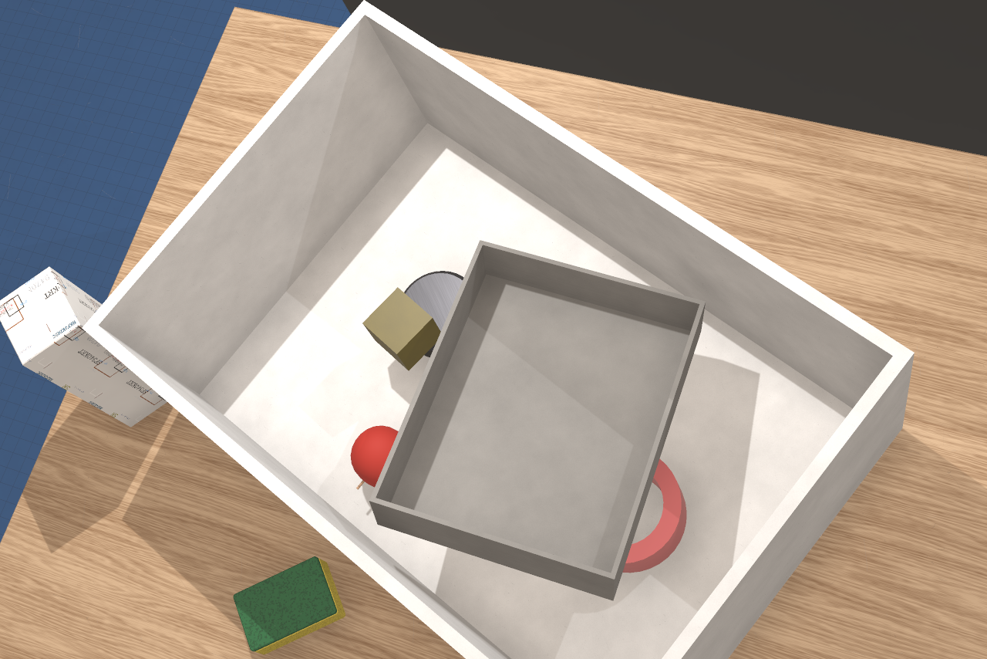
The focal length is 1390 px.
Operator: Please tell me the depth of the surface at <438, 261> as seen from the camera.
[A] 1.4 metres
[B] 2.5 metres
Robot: A
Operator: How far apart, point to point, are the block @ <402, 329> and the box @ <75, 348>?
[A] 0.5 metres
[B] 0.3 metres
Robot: B
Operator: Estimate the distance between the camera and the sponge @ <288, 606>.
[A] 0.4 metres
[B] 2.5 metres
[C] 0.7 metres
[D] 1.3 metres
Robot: D
